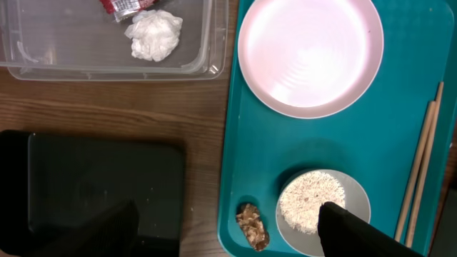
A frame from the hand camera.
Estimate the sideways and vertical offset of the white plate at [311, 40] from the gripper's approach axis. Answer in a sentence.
Move the gripper 0.114 m to the right and 0.042 m up.

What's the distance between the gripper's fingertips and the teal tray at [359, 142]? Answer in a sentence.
Measured at the fingertips, my distance to the teal tray at [359, 142] is 0.302 m.

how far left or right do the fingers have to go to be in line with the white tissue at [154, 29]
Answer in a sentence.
The off-center distance of the white tissue at [154, 29] from the gripper centerline is 0.095 m to the left.

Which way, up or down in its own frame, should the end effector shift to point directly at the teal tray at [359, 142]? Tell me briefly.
It's down in the gripper's frame.

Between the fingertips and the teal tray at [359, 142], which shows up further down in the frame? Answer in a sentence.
In the frame, the fingertips appear further down.

